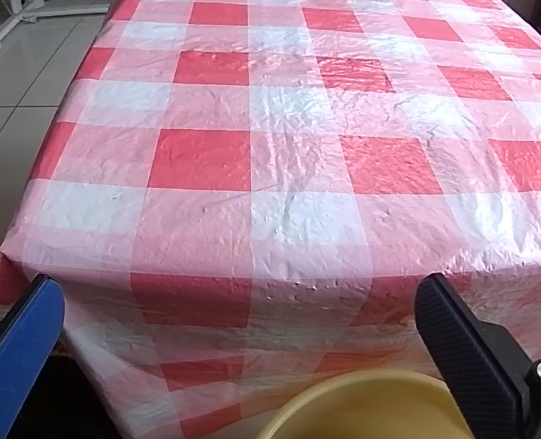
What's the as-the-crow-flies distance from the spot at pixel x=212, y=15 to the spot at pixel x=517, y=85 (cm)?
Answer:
29.6
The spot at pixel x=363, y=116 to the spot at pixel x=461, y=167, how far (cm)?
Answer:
7.5
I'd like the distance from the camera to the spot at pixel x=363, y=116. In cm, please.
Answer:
28.7
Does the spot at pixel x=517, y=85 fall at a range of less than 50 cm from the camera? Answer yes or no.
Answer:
Yes.
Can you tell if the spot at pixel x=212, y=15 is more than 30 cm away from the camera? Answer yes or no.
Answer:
Yes.
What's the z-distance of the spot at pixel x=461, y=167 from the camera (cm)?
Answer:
25.8
